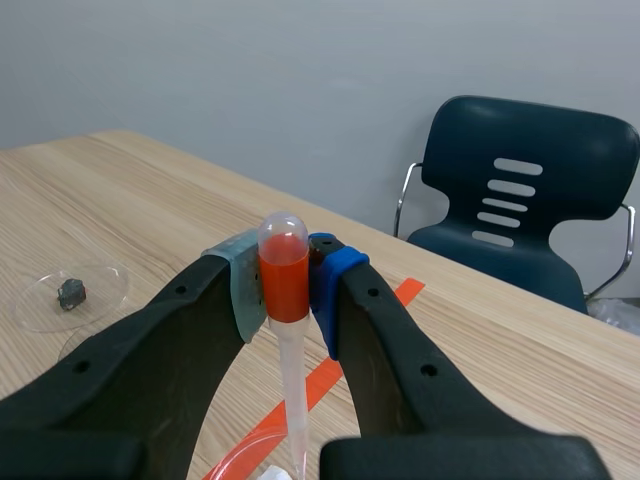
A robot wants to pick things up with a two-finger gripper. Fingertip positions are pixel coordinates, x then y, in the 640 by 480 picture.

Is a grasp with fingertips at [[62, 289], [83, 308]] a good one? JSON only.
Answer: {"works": true}

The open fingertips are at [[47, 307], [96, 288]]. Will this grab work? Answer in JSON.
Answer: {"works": true}

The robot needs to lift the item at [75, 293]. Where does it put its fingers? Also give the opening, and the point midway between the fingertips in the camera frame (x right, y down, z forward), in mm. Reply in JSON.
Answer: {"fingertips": [[39, 314], [103, 285]], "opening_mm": 55, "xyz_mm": [-228, 55, 348]}

